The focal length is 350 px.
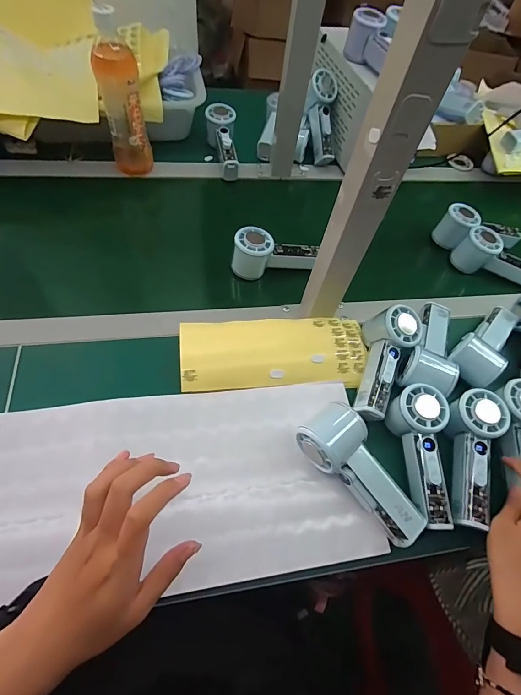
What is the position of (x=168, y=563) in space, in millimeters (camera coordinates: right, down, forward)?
(-69, 162, 265)

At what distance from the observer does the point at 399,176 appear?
0.318 m

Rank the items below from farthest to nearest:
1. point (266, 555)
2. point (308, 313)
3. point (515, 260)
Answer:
point (515, 260) > point (308, 313) > point (266, 555)

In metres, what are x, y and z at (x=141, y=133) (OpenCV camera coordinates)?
(-0.195, -0.351, 0.579)

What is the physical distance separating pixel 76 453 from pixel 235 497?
173mm

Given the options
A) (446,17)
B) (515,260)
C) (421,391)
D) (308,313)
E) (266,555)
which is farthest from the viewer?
(515,260)

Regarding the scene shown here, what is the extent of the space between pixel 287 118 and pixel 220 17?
2.084 metres

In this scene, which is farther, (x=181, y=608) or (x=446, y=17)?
(x=181, y=608)

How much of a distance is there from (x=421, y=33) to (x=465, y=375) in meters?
0.370

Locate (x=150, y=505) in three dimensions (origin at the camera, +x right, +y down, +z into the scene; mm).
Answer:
(-75, 109, 243)

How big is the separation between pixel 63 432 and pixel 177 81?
2.124ft

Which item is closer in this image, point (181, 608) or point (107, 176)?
point (181, 608)

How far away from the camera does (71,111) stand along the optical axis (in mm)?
607

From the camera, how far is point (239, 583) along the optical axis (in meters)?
0.344

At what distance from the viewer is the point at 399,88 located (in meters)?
0.256

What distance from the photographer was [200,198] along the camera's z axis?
1034mm

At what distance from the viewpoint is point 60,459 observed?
1.203 feet

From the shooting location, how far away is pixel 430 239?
0.653m

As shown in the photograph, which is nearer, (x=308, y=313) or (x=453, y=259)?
(x=308, y=313)

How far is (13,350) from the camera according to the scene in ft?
1.429

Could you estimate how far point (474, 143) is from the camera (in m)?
0.734

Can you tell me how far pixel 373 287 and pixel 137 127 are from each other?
1.689 ft

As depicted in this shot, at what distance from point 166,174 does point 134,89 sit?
14.6 centimetres
